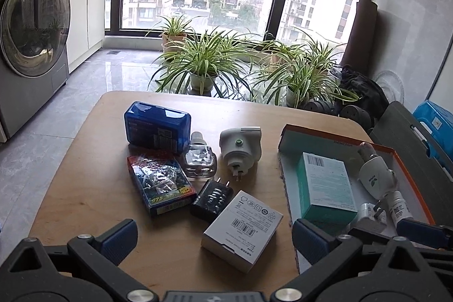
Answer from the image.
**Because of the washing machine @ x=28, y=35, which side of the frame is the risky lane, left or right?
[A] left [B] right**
A

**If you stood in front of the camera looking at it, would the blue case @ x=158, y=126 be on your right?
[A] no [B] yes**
B

